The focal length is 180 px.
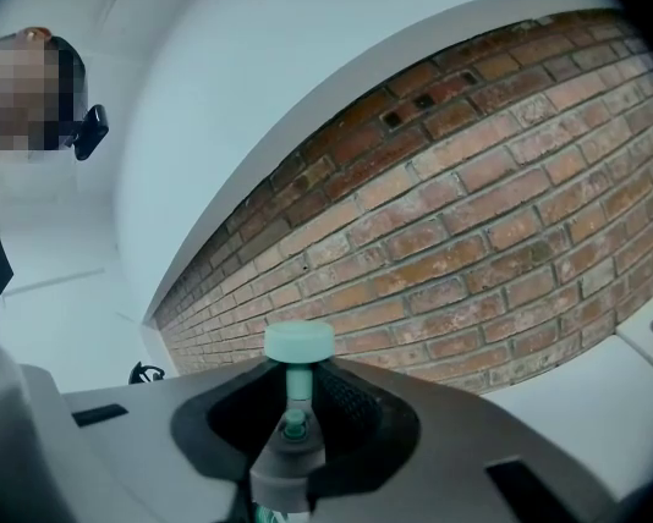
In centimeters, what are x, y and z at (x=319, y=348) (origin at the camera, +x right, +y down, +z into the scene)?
(-0.3, 4.8, 9.5)

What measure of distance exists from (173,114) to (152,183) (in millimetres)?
311

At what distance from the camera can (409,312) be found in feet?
1.214

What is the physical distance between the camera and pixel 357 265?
40.5 centimetres

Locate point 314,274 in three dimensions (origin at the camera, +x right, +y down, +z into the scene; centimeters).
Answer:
(-2.8, 3.2, 45.4)

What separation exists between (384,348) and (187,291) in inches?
37.94

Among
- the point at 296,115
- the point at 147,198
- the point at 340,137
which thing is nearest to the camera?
the point at 296,115

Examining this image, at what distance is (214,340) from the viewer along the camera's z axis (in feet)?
2.511

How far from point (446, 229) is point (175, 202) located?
2.377ft

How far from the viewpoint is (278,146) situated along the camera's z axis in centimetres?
33.0

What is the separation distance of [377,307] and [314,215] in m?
0.252

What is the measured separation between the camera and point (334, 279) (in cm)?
43.4

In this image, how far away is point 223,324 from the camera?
69.4cm

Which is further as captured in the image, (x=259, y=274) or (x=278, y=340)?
(x=259, y=274)

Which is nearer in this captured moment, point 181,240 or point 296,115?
point 296,115

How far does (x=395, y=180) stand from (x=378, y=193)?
0.042 m

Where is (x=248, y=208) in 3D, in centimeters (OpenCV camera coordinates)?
(-23.1, -16.3, 51.4)

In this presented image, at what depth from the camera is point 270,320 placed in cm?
55.1

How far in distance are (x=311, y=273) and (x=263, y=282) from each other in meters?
0.176

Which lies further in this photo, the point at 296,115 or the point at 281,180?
the point at 281,180

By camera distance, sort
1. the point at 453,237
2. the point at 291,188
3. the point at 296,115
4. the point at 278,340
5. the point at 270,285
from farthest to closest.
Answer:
the point at 270,285 > the point at 291,188 > the point at 453,237 > the point at 296,115 > the point at 278,340

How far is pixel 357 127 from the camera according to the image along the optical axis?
0.348m

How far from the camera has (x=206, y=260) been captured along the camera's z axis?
66.8 cm
